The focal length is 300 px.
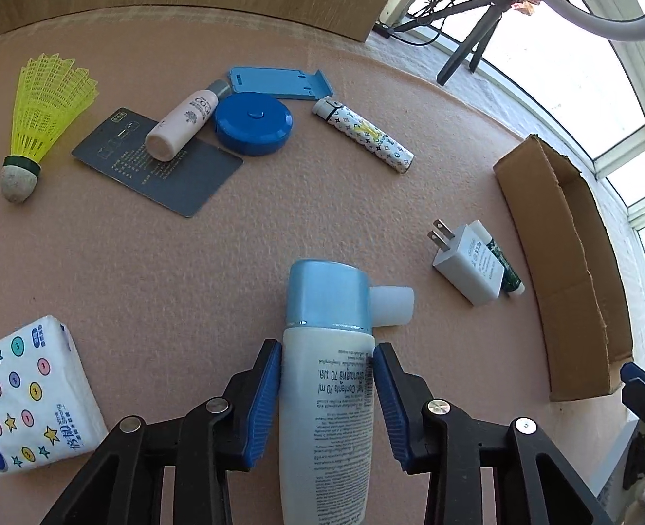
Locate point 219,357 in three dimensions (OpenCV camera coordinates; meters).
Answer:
(-0.046, 0.042, 0.123)

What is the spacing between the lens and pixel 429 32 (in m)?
0.383

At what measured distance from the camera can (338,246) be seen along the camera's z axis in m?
0.167

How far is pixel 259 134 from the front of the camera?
0.161m

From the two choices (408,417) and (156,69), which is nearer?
(408,417)

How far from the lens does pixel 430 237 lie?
0.185m

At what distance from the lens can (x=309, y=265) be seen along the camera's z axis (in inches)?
4.98

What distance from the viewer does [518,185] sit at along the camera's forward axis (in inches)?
9.70

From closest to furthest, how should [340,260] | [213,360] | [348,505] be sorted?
[348,505]
[213,360]
[340,260]

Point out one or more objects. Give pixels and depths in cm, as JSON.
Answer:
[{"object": "lotion bottle", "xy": [326, 405], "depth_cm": 10.3}, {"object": "cardboard box", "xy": [564, 273], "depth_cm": 19.6}]

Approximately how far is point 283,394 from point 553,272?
0.245 metres

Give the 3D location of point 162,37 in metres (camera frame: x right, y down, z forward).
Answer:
(-0.145, -0.204, 0.185)

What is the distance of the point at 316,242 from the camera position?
0.163 metres

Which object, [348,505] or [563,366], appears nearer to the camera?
[348,505]

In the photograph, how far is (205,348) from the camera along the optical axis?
0.122 metres

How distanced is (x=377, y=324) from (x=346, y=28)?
1.095 feet

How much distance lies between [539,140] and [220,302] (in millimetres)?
328

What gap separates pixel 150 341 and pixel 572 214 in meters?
0.474
